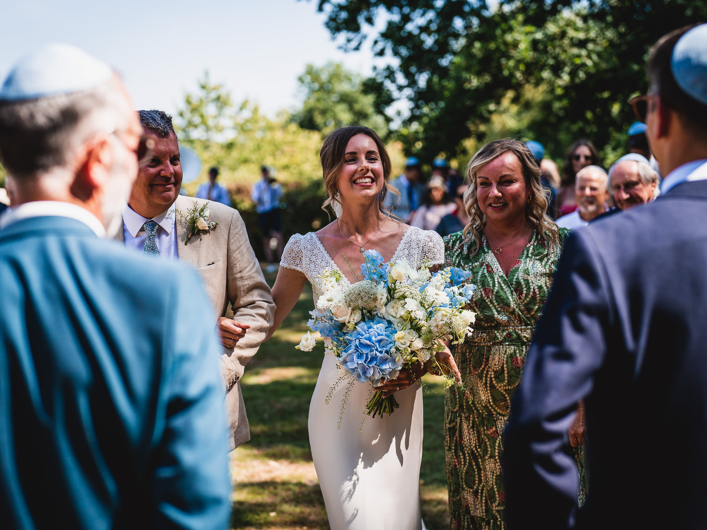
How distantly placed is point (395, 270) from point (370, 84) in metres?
12.2

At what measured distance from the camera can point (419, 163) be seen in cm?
1322

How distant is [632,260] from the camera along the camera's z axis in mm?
1470

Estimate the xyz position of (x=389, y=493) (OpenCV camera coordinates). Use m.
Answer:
(0.20, 1.29, 3.55)

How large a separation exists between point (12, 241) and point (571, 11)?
46.0ft

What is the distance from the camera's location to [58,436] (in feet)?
4.27

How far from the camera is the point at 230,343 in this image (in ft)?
11.2

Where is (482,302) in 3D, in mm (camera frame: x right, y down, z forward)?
(760, 223, 3714)

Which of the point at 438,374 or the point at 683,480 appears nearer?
the point at 683,480

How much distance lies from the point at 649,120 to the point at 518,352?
2.20 meters

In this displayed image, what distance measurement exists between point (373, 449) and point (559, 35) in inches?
439

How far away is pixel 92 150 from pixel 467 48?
1241 cm

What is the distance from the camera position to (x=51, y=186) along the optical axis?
1.41 m

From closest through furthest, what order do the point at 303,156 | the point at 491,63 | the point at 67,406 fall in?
the point at 67,406 → the point at 491,63 → the point at 303,156

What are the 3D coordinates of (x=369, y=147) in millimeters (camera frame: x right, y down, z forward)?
(104, -748, 4027)

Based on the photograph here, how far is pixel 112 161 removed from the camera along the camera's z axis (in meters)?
1.47

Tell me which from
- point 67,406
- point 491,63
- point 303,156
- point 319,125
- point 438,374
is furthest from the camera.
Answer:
point 319,125

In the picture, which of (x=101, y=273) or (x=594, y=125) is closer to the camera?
(x=101, y=273)

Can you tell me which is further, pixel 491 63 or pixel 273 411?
pixel 491 63

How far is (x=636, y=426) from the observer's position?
1.49 meters

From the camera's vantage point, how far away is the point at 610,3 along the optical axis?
42.6ft

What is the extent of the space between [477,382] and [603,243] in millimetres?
2383

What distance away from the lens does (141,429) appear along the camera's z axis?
1349mm
